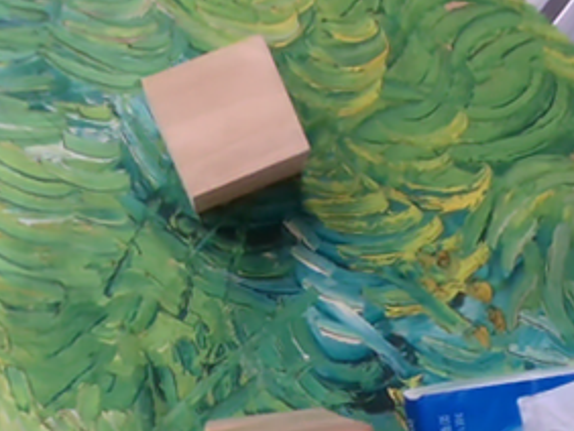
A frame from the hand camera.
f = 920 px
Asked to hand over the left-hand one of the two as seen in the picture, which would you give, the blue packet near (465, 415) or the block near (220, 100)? The block
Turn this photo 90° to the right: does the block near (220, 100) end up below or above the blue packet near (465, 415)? Above
